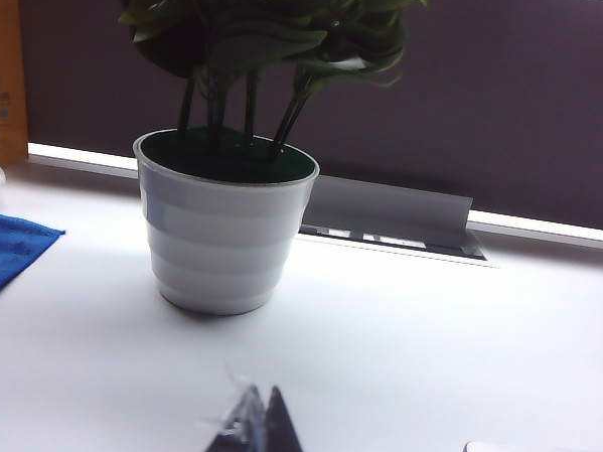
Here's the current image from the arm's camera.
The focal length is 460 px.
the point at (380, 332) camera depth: 16.7 inches
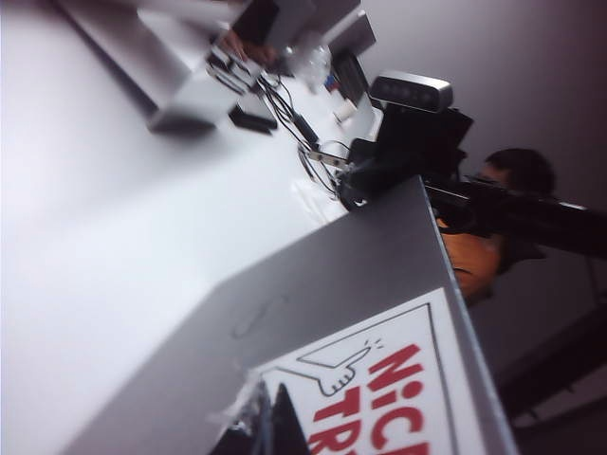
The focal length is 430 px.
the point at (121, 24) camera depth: 23.4 inches
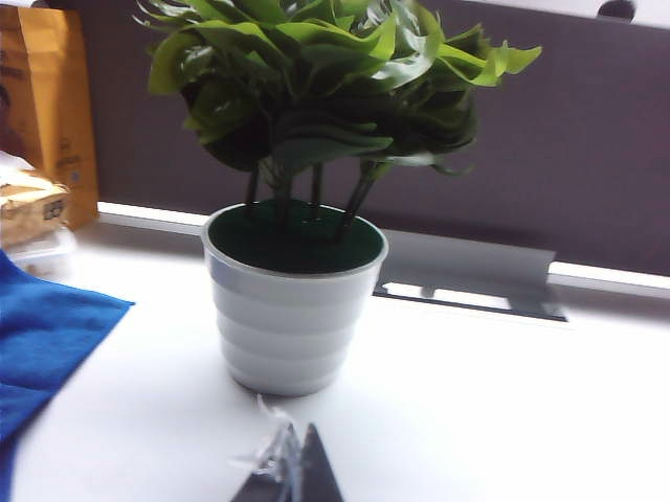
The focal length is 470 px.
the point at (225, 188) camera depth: 27.5 inches
